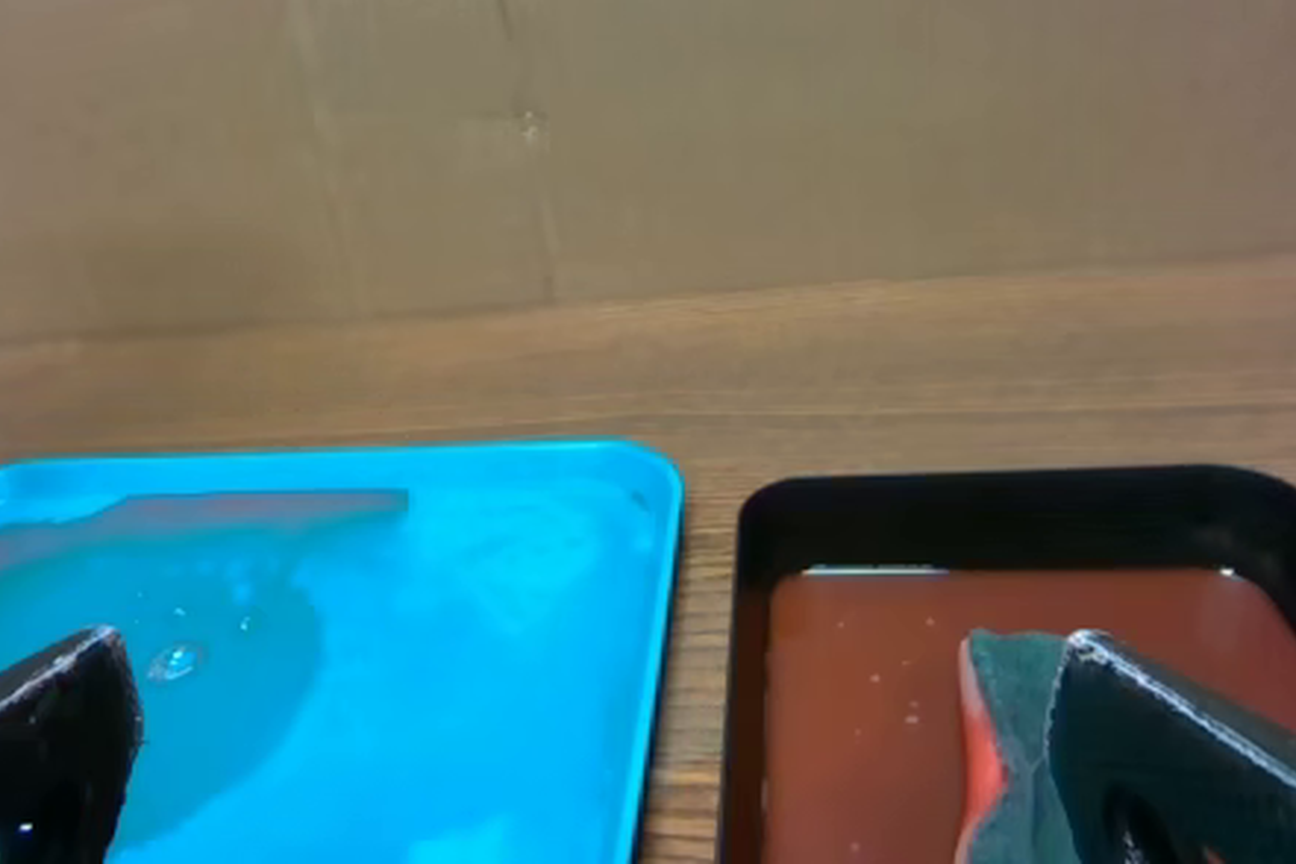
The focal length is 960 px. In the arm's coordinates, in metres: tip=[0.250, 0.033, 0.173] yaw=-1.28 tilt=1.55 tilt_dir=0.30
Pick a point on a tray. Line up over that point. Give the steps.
Tray: at (383, 609)
Where the gripper would land: below the picture
Gap right in the picture ≈ -0.117 m
Gap up in the picture ≈ 0.233 m
Picture right, in the arm's axes = (cos(yaw), sin(yaw)) = (cos(-1.28), sin(-1.28)) = (0.287, -0.958)
Picture up, in the arm's axes = (-sin(yaw), cos(yaw)) = (0.958, 0.287)
Move = gap right · picture right + gap up · picture up = -0.117 · (0.287, -0.958) + 0.233 · (0.958, 0.287) = (0.190, 0.179) m
New position = tip + move = (0.250, 0.033) + (0.190, 0.179) = (0.440, 0.212) m
Length of the move = √(0.190² + 0.179²) = 0.261 m
Already lined up (within 0.02 m)? 0.261 ≥ 0.02, so no
